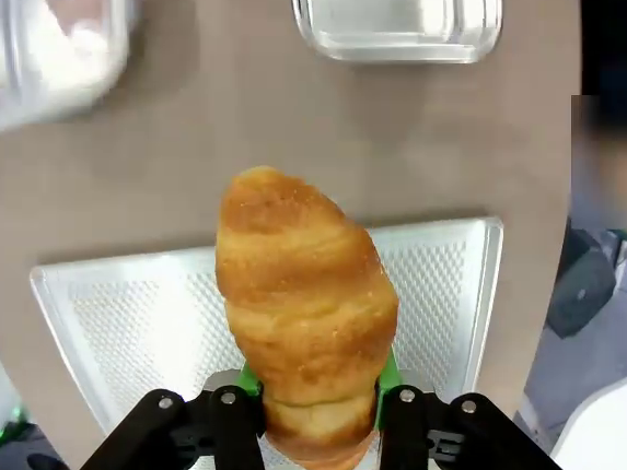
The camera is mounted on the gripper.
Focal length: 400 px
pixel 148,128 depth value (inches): 10.2
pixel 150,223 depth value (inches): 11.3
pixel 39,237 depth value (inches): 11.0
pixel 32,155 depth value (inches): 10.0
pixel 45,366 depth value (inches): 13.1
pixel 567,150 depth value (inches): 11.7
